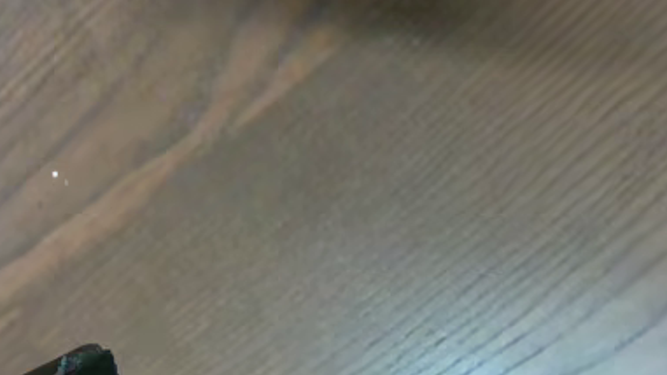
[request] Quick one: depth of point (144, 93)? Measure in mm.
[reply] 263
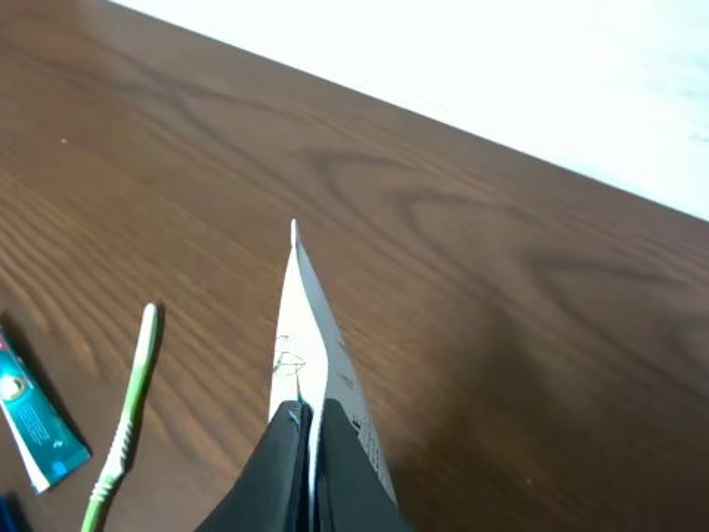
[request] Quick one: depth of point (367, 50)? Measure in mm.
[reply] 436
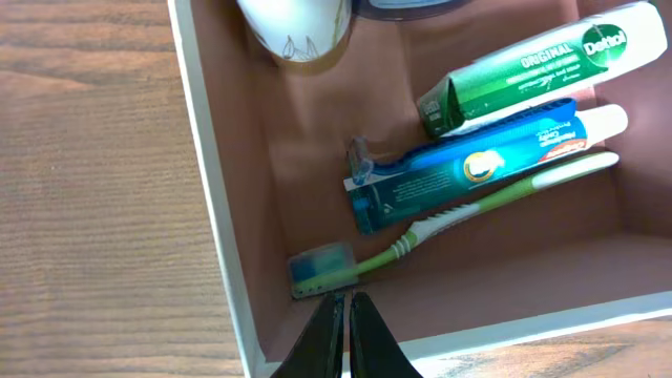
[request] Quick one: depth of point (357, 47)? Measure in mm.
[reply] 190
